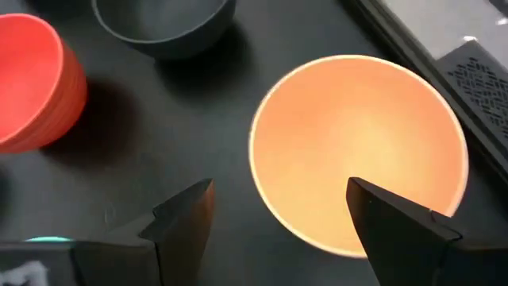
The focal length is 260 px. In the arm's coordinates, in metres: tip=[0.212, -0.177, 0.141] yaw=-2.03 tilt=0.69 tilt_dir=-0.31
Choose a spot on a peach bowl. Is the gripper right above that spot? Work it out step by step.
Peach bowl: pixel (353, 120)
Going straight down, the gripper lands at: (283, 205)
Offset right in the image ≈ 0.069 m
Offset up in the image ≈ 0.082 m
Image right, in the arm's axes = (cos(yaw), sin(yaw)) = (cos(-2.03), sin(-2.03)) = (-0.443, -0.896)
Image up, in the arm's axes = (-sin(yaw), cos(yaw)) = (0.896, -0.443)
Move = offset right × image right + offset up × image up = 0.069 × (-0.443, -0.896) + 0.082 × (0.896, -0.443) = (0.043, -0.098) m
Goal = tip + move = (0.212, -0.177) + (0.043, -0.098) = (0.255, -0.275) m
Distance to move = √(0.043² + (-0.098)²) = 0.107 m
Lined up (within 0.02 m)? 0.107 ≥ 0.02, so no
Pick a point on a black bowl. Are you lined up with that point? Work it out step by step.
Black bowl: pixel (170, 28)
Going straight down, the gripper lands at: (283, 205)
Offset right in the image ≈ -0.136 m
Offset up in the image ≈ 0.225 m
Image right, in the arm's axes = (cos(yaw), sin(yaw)) = (cos(-2.03), sin(-2.03)) = (-0.443, -0.896)
Image up, in the arm's axes = (-sin(yaw), cos(yaw)) = (0.896, -0.443)
Move = offset right × image right + offset up × image up = -0.136 × (-0.443, -0.896) + 0.225 × (0.896, -0.443) = (0.262, 0.022) m
Goal = tip + move = (0.212, -0.177) + (0.262, 0.022) = (0.474, -0.155) m
Distance to move = √(0.262² + 0.022²) = 0.263 m
Lined up (within 0.02 m)? 0.263 ≥ 0.02, so no
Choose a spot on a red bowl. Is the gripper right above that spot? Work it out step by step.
Red bowl: pixel (43, 79)
Going straight down, the gripper lands at: (283, 205)
Offset right in the image ≈ -0.278 m
Offset up in the image ≈ 0.152 m
Image right, in the arm's axes = (cos(yaw), sin(yaw)) = (cos(-2.03), sin(-2.03)) = (-0.443, -0.896)
Image up, in the arm's axes = (-sin(yaw), cos(yaw)) = (0.896, -0.443)
Move = offset right × image right + offset up × image up = -0.278 × (-0.443, -0.896) + 0.152 × (0.896, -0.443) = (0.259, 0.182) m
Goal = tip + move = (0.212, -0.177) + (0.259, 0.182) = (0.471, 0.005) m
Distance to move = √(0.259² + 0.182²) = 0.317 m
Lined up (within 0.02 m)? 0.317 ≥ 0.02, so no
